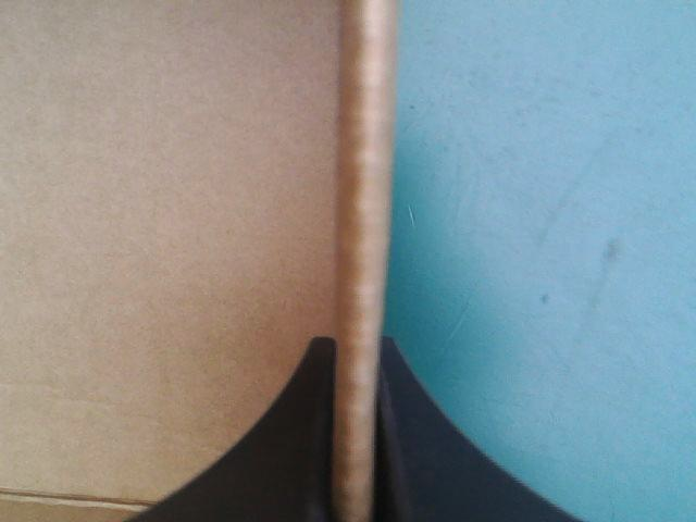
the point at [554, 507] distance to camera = 6 cm
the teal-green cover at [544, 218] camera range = 26 cm
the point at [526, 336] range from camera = 26 cm
